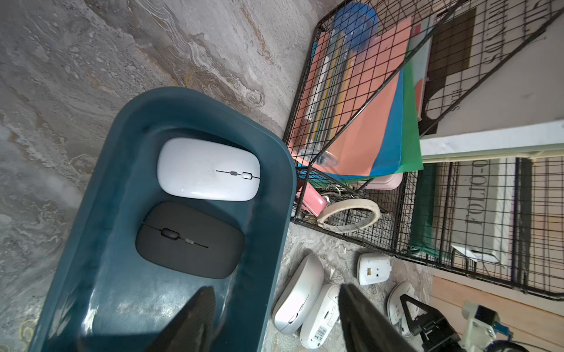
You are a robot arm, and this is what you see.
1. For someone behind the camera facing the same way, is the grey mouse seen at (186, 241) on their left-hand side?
Yes.
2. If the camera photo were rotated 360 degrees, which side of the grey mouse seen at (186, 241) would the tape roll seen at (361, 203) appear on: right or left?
Right.
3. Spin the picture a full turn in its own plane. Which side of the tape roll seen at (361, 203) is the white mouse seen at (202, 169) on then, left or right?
Left.
